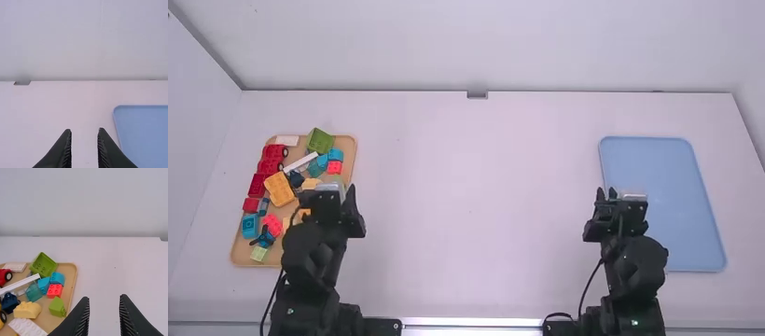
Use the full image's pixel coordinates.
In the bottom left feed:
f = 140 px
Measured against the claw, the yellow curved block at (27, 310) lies left.
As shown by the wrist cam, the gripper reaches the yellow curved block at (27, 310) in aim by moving down.
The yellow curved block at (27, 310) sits 11.8 inches from the camera.
